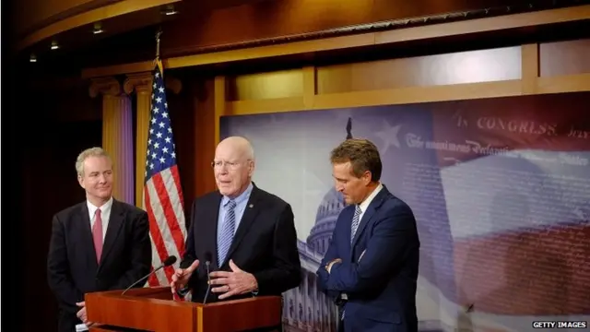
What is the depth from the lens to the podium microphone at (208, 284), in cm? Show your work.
Edges: (208, 253), (206, 303)
Real size parallel to the image plane ≈ 19.5 cm
Size in pixels = √((208 − 206)² + (303 − 253)²) = 50 px
Focal length ≈ 790 px
Depth = focal length × real size / size in pixels = 790 × 19.5 / 50 = 308.1 cm
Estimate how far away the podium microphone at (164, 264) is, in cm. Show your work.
Edges: (122, 294), (175, 256)
Real size parallel to the image plane ≈ 24.5 cm
Size in pixels = √((175 − 122)² + (294 − 256)²) = 65 px
Depth = focal length × real size / size in pixels = 790 × 24.5 / 65 = 297.8 cm
